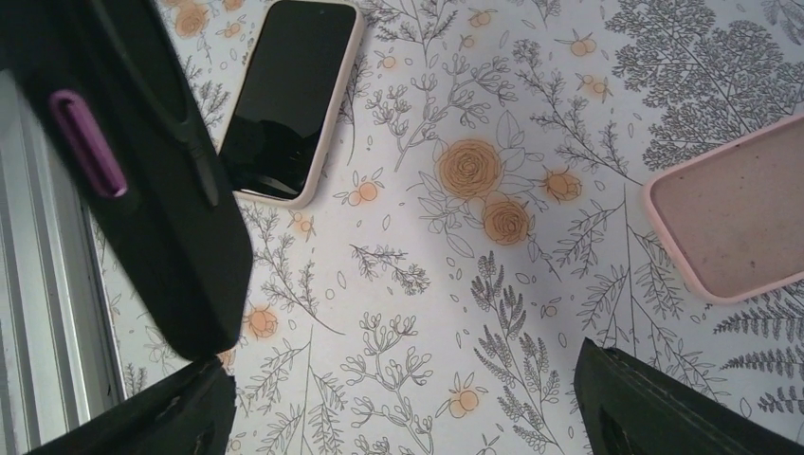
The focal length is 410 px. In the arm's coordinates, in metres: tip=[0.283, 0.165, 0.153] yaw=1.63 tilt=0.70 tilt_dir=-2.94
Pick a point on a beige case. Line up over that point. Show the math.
Beige case: pixel (297, 203)
Spot straight below the gripper: (446, 352)
Error right in the picture ~ -0.092 m
Error up in the picture ~ 0.092 m
Picture right, in the arm's axes = (cos(yaw), sin(yaw)) = (cos(1.63), sin(1.63)) = (-0.059, 0.998)
Picture up, in the arm's axes = (-sin(yaw), cos(yaw)) = (-0.998, -0.059)
Move = error right * picture right + error up * picture up = -0.092 * (-0.059, 0.998) + 0.092 * (-0.998, -0.059) = (-0.086, -0.097) m
Goal = tip + move = (0.283, 0.165) + (-0.086, -0.097) = (0.197, 0.068) m
Distance to move = sqrt((-0.086)**2 + (-0.097)**2) = 0.130 m
Already lined up (within 0.02 m)? 0.130 >= 0.02, so no
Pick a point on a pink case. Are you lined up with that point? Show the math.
Pink case: pixel (724, 201)
Spot straight below the gripper: (446, 352)
Error right in the picture ~ 0.153 m
Error up in the picture ~ 0.079 m
Picture right, in the arm's axes = (cos(yaw), sin(yaw)) = (cos(1.63), sin(1.63)) = (-0.059, 0.998)
Picture up, in the arm's axes = (-sin(yaw), cos(yaw)) = (-0.998, -0.059)
Move = error right * picture right + error up * picture up = 0.153 * (-0.059, 0.998) + 0.079 * (-0.998, -0.059) = (-0.088, 0.148) m
Goal = tip + move = (0.283, 0.165) + (-0.088, 0.148) = (0.195, 0.313) m
Distance to move = sqrt((-0.088)**2 + 0.148**2) = 0.172 m
Lined up (within 0.02 m)? 0.172 >= 0.02, so no
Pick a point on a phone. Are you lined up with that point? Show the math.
Phone: pixel (275, 144)
Spot straight below the gripper: (446, 352)
Error right in the picture ~ -0.108 m
Error up in the picture ~ 0.132 m
Picture right, in the arm's axes = (cos(yaw), sin(yaw)) = (cos(1.63), sin(1.63)) = (-0.059, 0.998)
Picture up, in the arm's axes = (-sin(yaw), cos(yaw)) = (-0.998, -0.059)
Move = error right * picture right + error up * picture up = -0.108 * (-0.059, 0.998) + 0.132 * (-0.998, -0.059) = (-0.125, -0.116) m
Goal = tip + move = (0.283, 0.165) + (-0.125, -0.116) = (0.158, 0.049) m
Distance to move = sqrt((-0.125)**2 + (-0.116)**2) = 0.171 m
Lined up (within 0.02 m)? 0.171 >= 0.02, so no
